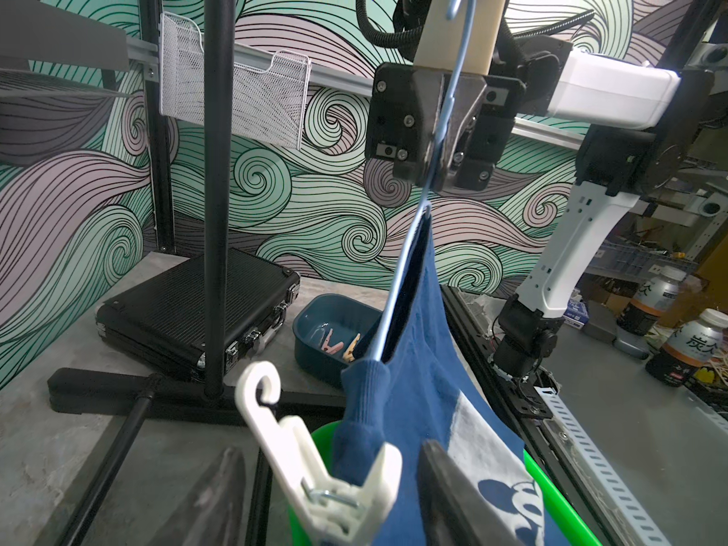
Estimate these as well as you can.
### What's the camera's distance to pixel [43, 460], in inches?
Maybe 11.5 in.

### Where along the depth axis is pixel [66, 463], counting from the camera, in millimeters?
The camera is 297 mm from pixel [66, 463].

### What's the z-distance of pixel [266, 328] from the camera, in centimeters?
53.4 cm or so.

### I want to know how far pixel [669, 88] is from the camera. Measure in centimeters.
Depth: 37.2 cm.

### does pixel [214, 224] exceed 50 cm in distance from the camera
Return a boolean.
false

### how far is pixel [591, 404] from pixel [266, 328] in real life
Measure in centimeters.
Approximately 63.7 cm.

